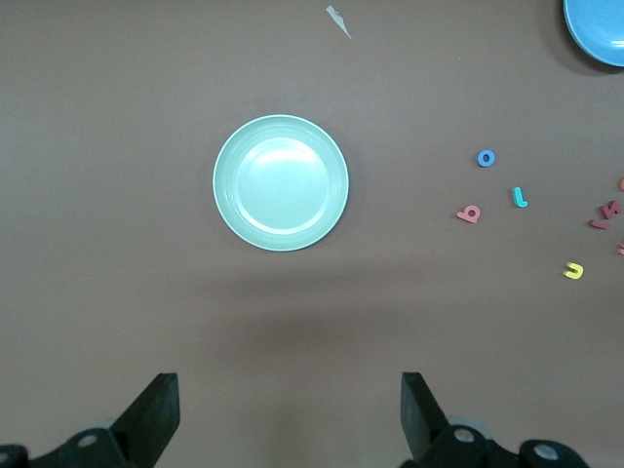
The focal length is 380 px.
the green plate near (280, 179) fingertip range: 17 inches.
